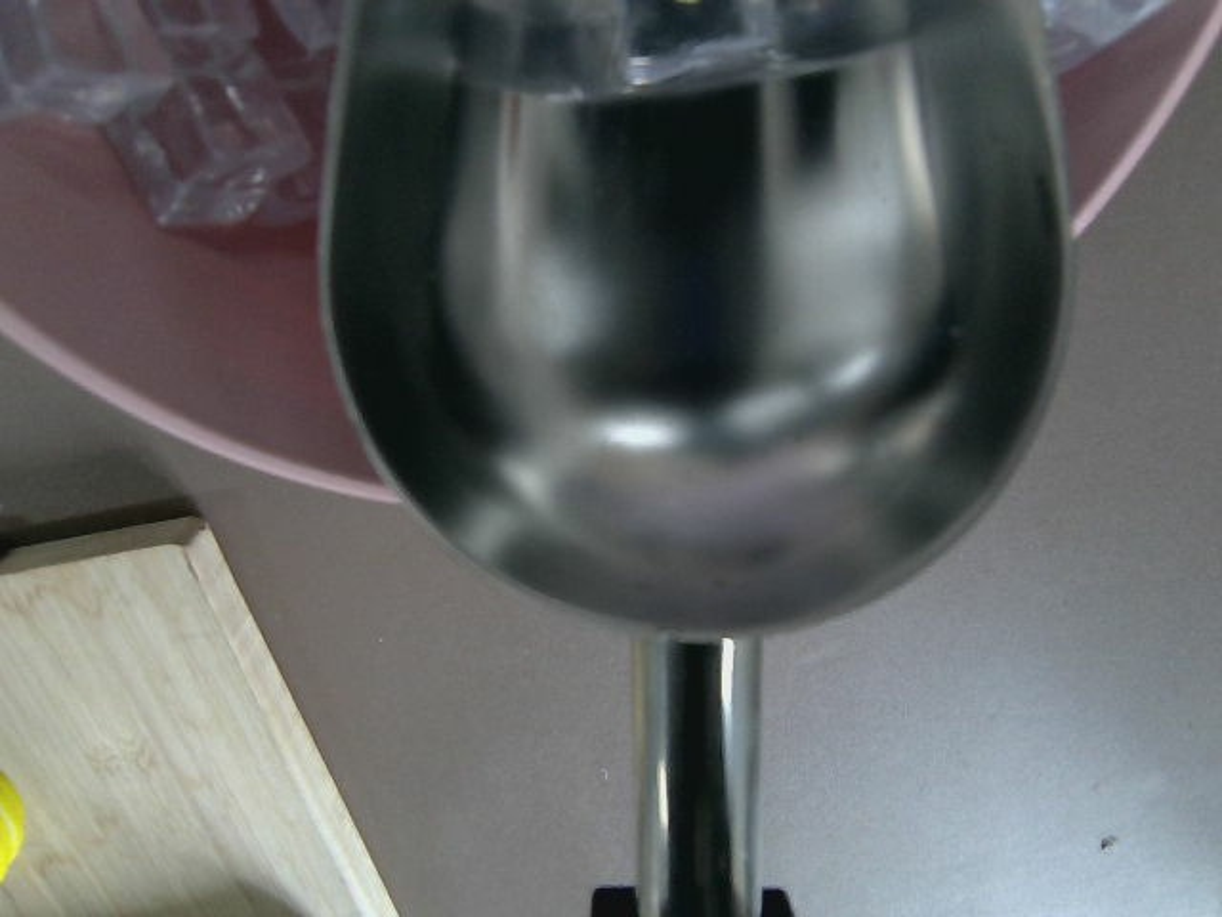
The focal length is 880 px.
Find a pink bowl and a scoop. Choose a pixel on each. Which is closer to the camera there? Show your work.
Pink bowl: at (188, 329), depth ~ 14.7 cm
Scoop: at (694, 295), depth ~ 12.3 cm
Compare the depths: 12.3 < 14.7
Answer: scoop
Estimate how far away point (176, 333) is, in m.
0.145
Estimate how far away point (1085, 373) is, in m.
0.245
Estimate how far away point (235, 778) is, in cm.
28.3
